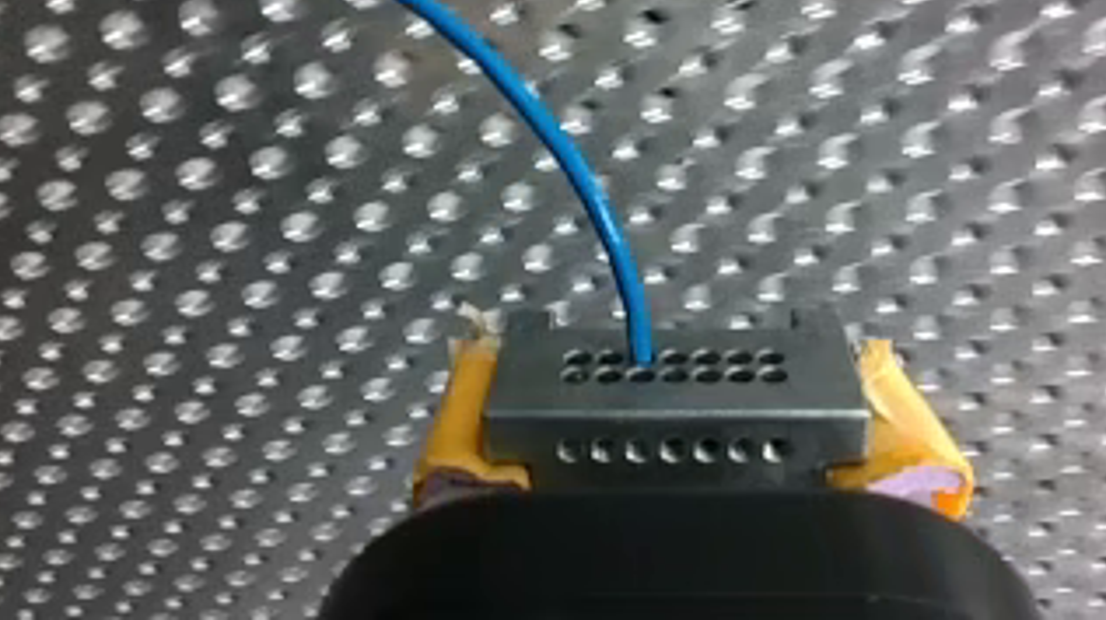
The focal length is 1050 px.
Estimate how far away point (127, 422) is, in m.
0.33
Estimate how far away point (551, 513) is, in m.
0.09
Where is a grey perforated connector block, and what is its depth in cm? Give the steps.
Location: (740, 415)
Edge pixels: (487, 401), (862, 397)
Apparent span = sqrt((862 - 487)^2 + (401 - 397)^2) = 375 px
Real span ≈ 4.0 cm
Depth = focal length * real span / apparent span = 1050 * 4.0 / 375 = 11.2 cm
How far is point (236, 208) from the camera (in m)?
0.28
